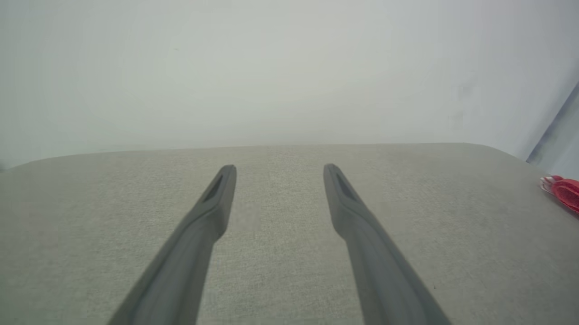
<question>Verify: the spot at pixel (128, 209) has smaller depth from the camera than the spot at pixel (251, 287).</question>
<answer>no</answer>
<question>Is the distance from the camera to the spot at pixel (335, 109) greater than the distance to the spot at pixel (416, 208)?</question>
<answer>yes</answer>
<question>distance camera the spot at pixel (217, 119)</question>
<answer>60.2 centimeters</answer>
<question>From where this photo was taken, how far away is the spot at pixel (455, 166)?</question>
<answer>42.6 centimeters</answer>
